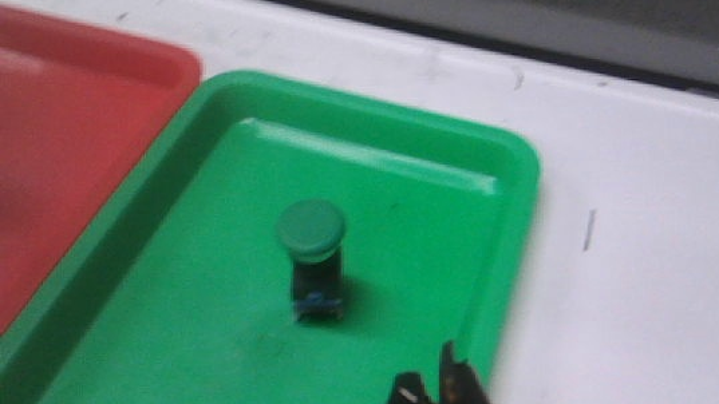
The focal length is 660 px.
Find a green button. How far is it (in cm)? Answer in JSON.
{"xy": [311, 226], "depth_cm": 35.6}
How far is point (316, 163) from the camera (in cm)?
48.7
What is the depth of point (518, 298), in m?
0.426
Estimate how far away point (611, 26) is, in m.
0.532
